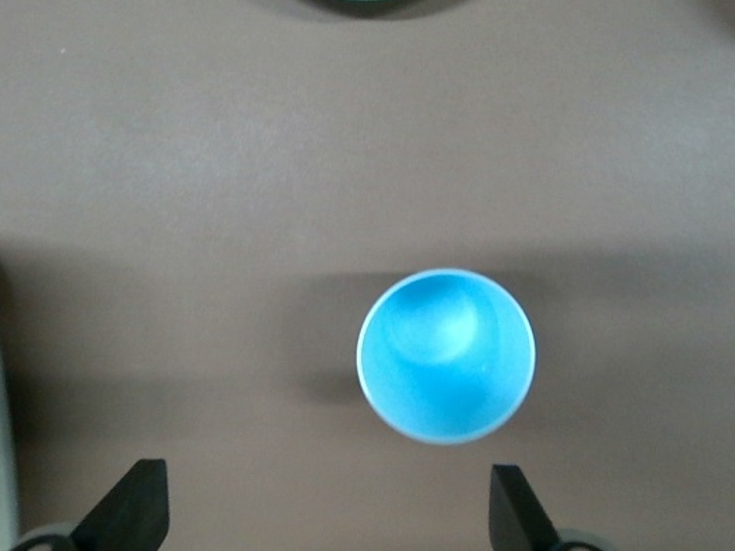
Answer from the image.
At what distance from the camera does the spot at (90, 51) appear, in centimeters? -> It's about 30.5 centimeters away.
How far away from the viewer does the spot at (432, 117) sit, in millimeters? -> I'd estimate 304 millimeters.
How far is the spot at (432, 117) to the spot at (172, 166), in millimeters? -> Around 149 millimeters.
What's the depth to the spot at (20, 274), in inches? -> I'd estimate 12.6 inches.
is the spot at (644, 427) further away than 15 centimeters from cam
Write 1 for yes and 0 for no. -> 1
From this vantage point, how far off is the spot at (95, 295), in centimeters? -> Maybe 32.1 centimeters.
